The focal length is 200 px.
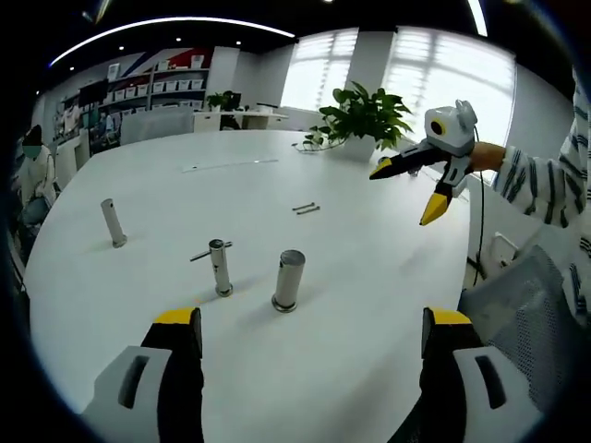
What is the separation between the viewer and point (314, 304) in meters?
0.192

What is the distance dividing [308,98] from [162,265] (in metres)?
3.715

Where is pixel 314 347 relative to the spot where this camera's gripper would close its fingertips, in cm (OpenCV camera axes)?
(0.2, 5.0, 3.6)

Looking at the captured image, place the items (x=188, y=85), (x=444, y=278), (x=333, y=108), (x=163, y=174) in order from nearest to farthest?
(x=444, y=278) < (x=163, y=174) < (x=333, y=108) < (x=188, y=85)

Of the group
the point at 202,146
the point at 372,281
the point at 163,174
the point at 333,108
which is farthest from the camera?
the point at 333,108

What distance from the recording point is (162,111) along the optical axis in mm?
671

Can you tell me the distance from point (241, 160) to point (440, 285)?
22.07 inches

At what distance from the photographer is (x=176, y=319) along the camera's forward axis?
0.072 meters

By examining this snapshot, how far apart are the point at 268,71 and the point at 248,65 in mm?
767

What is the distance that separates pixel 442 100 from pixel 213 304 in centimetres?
264.2

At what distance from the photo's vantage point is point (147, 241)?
0.200m

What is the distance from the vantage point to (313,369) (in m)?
0.133

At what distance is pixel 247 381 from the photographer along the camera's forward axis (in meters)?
0.112

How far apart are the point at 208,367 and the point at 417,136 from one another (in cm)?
258.5

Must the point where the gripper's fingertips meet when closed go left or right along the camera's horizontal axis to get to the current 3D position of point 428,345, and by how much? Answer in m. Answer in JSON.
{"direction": "right", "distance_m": 0.056}

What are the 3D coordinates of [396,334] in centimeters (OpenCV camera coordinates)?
(9.6, 11.7, 17.2)

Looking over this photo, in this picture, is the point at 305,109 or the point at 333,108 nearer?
the point at 333,108

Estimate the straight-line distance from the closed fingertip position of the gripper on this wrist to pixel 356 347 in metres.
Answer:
0.082

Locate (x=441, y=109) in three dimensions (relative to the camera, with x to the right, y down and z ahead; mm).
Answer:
(194, -168, 196)

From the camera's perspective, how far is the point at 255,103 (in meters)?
4.220

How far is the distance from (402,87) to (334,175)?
7.677 feet

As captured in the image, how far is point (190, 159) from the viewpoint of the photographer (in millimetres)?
475

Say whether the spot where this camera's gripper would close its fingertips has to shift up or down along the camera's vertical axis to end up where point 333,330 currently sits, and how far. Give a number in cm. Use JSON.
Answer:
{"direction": "down", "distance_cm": 4.3}

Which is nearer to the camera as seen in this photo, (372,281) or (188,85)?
(372,281)

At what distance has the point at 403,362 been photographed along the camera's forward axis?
143 millimetres

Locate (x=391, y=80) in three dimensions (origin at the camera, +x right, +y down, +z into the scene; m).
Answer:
(1.105, -1.906, 1.872)

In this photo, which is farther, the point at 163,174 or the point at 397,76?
the point at 397,76
